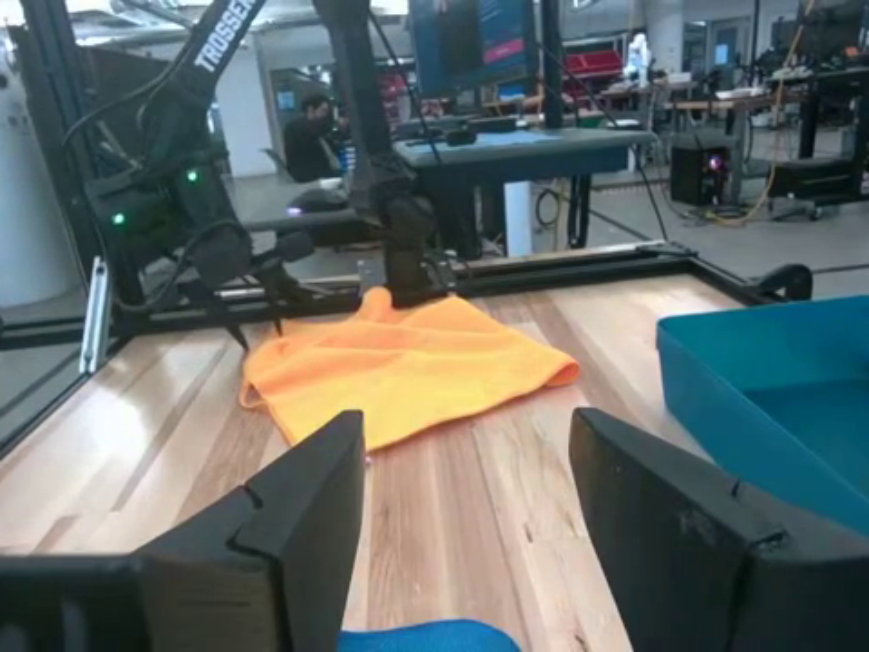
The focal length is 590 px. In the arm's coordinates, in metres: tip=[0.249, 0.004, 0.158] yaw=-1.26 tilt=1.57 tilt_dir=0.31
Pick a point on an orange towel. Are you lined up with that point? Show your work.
Orange towel: pixel (419, 364)
Spot straight below the gripper: below the picture
Error right in the picture ≈ -0.012 m
Error up in the picture ≈ 0.395 m
Picture right, in the arm's axes = (cos(yaw), sin(yaw)) = (cos(-1.26), sin(-1.26)) = (0.306, -0.952)
Picture up, in the arm's axes = (-sin(yaw), cos(yaw)) = (0.952, 0.306)
Move = error right × picture right + error up × picture up = -0.012 × (0.306, -0.952) + 0.395 × (0.952, 0.306) = (0.372, 0.132) m
Target = tip + move = (0.249, 0.004) + (0.372, 0.132) = (0.621, 0.136) m
Distance to move = √(0.372² + 0.132²) = 0.395 m
Lined up (within 0.02 m)? 0.395 ≥ 0.02, so no
